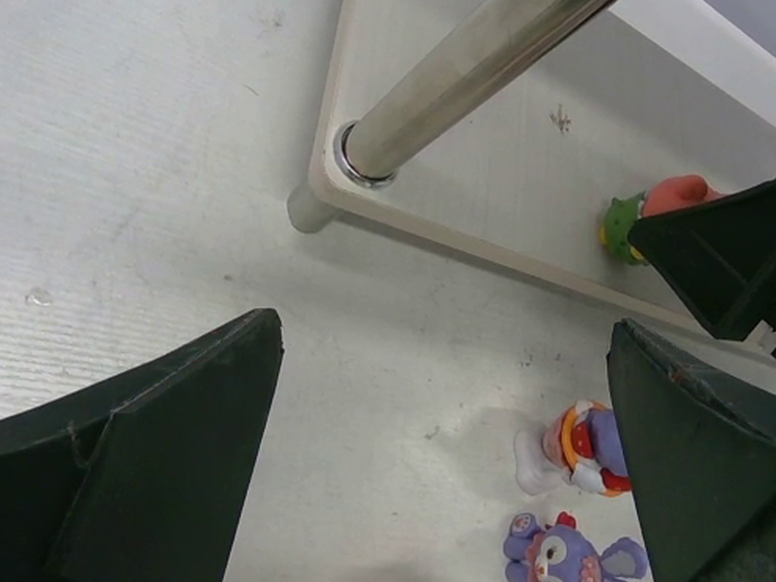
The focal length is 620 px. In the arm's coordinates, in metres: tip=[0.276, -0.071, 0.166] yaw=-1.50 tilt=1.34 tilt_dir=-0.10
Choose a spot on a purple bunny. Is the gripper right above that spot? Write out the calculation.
Purple bunny: pixel (557, 567)
Going straight down, the gripper lands at: (244, 407)
Offset right in the picture ≈ 0.141 m
Offset up in the picture ≈ -0.063 m
Picture right, in the arm's axes = (cos(yaw), sin(yaw)) = (cos(-1.50), sin(-1.50)) = (0.071, -0.997)
Picture up, in the arm's axes = (-sin(yaw), cos(yaw)) = (0.997, 0.071)
Move = offset right × picture right + offset up × picture up = 0.141 × (0.071, -0.997) + (-0.063) × (0.997, 0.071) = (-0.053, -0.145) m
Goal = tip + move = (0.276, -0.071) + (-0.053, -0.145) = (0.223, -0.216) m
Length of the move = √((-0.053)² + (-0.145)²) = 0.154 m
Lined up (within 0.02 m)? 0.154 ≥ 0.02, so no
